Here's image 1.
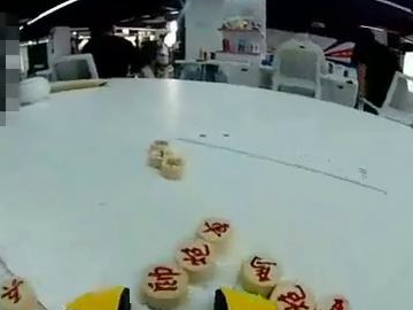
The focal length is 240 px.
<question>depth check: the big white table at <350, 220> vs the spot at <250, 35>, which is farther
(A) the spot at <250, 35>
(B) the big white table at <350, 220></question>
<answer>A</answer>
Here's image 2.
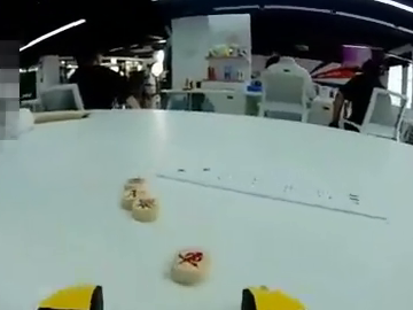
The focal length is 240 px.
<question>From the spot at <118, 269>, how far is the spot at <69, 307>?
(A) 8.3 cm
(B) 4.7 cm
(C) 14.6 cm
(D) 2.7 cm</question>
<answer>A</answer>
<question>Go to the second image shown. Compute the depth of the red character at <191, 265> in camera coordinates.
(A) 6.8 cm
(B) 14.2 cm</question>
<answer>B</answer>
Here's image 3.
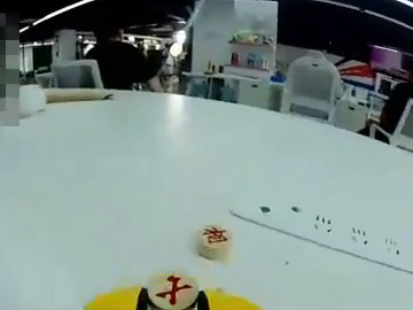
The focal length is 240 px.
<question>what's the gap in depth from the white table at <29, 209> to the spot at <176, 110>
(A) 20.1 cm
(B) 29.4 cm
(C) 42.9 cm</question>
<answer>C</answer>
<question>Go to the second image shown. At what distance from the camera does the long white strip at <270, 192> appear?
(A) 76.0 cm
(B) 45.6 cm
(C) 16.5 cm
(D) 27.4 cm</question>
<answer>D</answer>
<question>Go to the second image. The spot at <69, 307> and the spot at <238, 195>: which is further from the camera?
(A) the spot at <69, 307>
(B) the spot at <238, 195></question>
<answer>B</answer>
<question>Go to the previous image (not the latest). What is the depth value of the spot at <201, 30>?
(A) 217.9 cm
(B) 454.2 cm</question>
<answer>B</answer>
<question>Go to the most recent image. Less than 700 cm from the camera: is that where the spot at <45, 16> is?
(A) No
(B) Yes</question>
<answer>B</answer>
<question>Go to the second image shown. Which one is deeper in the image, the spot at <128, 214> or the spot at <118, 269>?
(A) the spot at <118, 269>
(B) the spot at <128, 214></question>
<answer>B</answer>
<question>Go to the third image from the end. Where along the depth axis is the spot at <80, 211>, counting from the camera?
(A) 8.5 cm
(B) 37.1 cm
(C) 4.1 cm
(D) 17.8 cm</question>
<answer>D</answer>
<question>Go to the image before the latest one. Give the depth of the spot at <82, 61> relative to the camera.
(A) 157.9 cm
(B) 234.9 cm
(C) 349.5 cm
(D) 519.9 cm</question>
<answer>A</answer>
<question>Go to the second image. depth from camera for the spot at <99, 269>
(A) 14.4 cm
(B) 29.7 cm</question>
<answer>A</answer>
